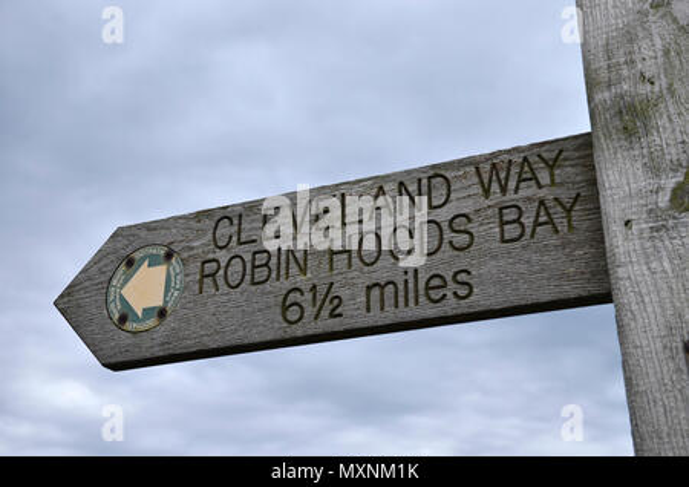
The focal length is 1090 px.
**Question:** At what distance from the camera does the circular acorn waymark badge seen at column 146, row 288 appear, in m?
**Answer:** 0.872

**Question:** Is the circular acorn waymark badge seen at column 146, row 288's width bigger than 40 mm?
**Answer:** yes

